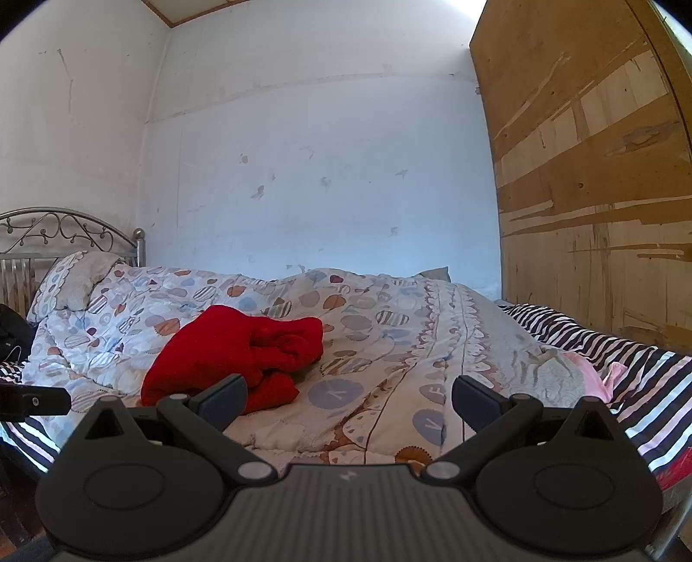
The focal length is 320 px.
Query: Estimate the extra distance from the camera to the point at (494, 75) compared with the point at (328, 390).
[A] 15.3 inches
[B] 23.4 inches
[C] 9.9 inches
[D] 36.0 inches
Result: D
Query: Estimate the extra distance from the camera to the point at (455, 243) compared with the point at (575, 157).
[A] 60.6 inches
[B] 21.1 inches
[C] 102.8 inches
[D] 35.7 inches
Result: D
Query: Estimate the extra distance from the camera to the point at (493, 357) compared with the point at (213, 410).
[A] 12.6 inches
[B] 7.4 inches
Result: A
